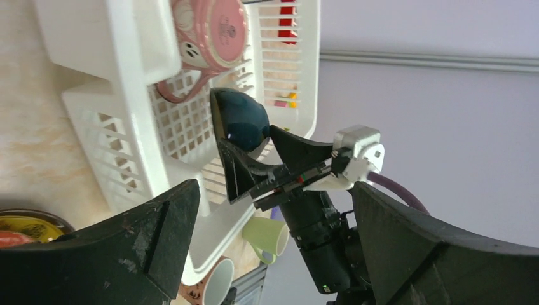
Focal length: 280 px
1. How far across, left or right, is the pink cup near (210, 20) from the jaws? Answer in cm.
Left by 6.1 cm
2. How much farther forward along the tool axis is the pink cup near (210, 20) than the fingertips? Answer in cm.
Around 18.2 cm
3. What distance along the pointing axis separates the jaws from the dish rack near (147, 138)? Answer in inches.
Around 2.1 in
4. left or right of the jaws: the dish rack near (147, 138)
Left
